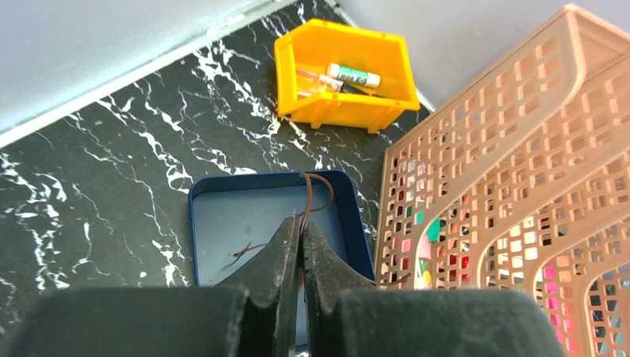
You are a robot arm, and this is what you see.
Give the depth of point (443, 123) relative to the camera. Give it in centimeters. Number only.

39.5

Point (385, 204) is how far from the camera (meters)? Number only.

0.462

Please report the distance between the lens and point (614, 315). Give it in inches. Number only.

18.0

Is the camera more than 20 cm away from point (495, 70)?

yep

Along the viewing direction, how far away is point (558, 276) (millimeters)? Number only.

462

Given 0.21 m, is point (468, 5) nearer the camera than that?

nope

